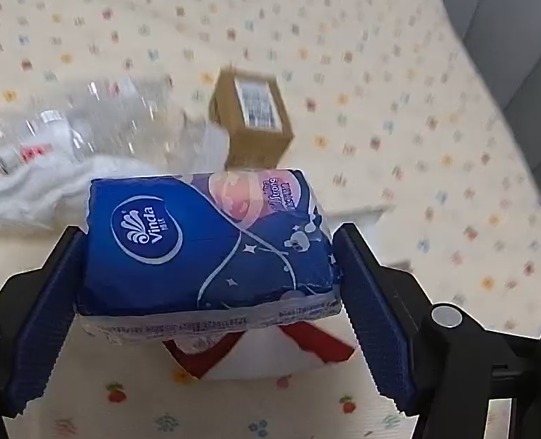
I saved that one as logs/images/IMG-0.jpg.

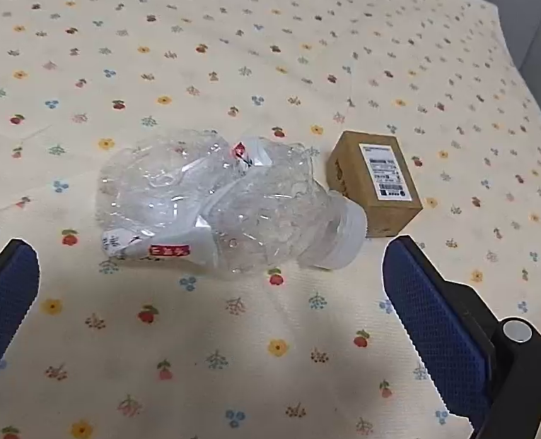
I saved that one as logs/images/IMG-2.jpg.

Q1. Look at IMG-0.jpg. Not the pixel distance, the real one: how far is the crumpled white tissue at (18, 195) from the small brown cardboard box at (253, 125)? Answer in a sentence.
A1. The distance is about 0.107m.

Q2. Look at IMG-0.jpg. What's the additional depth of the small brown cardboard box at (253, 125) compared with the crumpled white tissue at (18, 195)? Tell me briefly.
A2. Looks like 0.056m.

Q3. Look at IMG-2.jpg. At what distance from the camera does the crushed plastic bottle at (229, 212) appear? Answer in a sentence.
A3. The crushed plastic bottle at (229, 212) sits about 0.149m away.

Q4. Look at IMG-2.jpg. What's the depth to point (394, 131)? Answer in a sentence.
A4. I'd say 0.263m.

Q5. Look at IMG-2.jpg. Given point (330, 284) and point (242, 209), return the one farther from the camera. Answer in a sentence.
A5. I'd go with point (330, 284).

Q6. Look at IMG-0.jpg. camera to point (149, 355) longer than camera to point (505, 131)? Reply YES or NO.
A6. NO.

